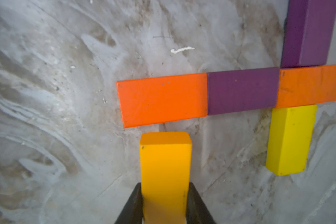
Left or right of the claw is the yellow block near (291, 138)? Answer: Right.
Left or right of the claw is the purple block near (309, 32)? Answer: Right.
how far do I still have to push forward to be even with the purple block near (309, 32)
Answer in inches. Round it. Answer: 2 inches.
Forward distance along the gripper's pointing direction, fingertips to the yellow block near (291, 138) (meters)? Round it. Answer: 0.03 meters.
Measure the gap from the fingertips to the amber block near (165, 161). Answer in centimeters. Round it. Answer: 3 centimeters.
